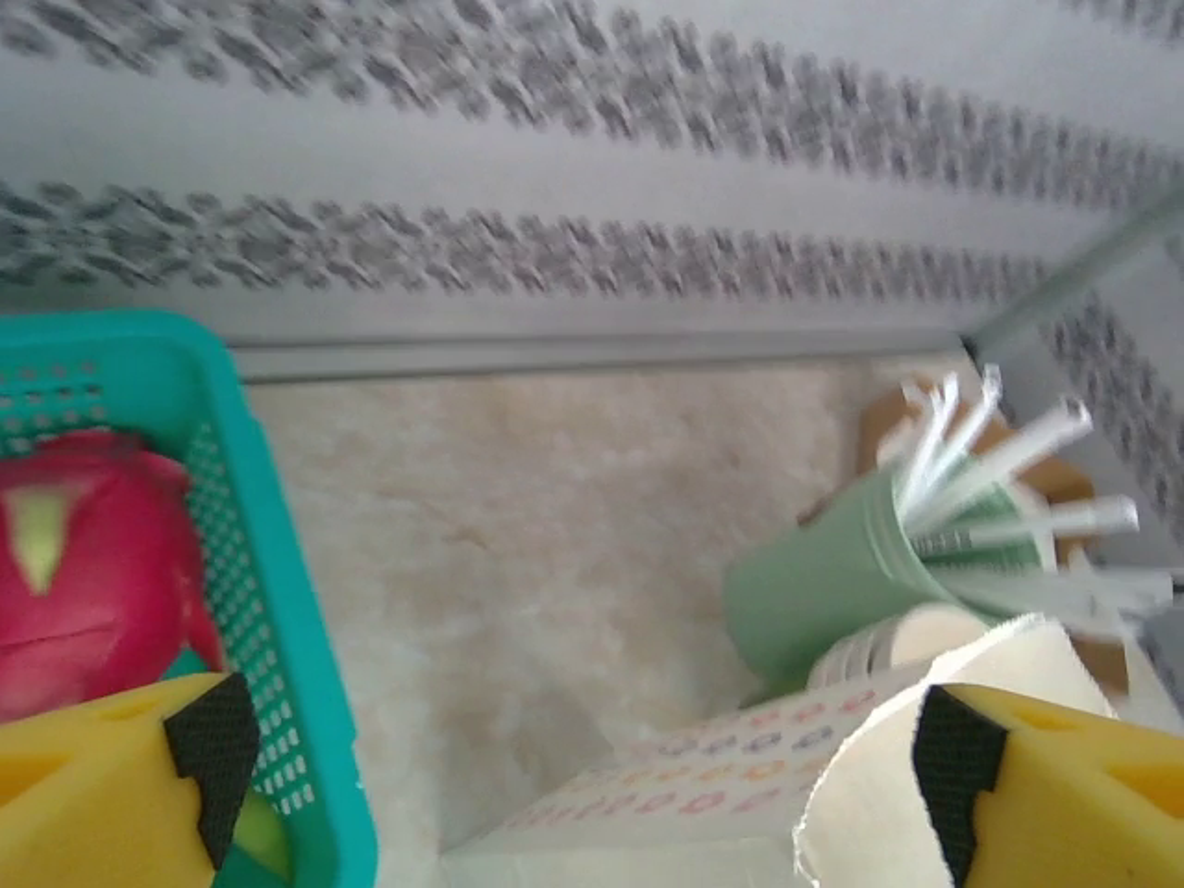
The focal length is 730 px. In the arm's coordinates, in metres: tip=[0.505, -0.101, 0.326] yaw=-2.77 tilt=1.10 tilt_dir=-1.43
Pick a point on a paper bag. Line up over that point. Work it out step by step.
Paper bag: at (700, 805)
Spot straight below the gripper: (337, 850)
Error right in the picture ~ 0.075 m
Error up in the picture ~ 0.005 m
Picture right, in the arm's axes = (cos(yaw), sin(yaw)) = (cos(-2.77), sin(-2.77)) = (-0.932, -0.363)
Picture up, in the arm's axes = (-sin(yaw), cos(yaw)) = (0.363, -0.932)
Move = error right * picture right + error up * picture up = 0.075 * (-0.932, -0.363) + 0.005 * (0.363, -0.932) = (-0.068, -0.032) m
New position = tip + move = (0.505, -0.101) + (-0.068, -0.032) = (0.437, -0.133) m
Distance to move = sqrt((-0.068)**2 + (-0.032)**2) = 0.075 m
Lined up before moving (within 0.02 m)? 0.075 >= 0.02, so no
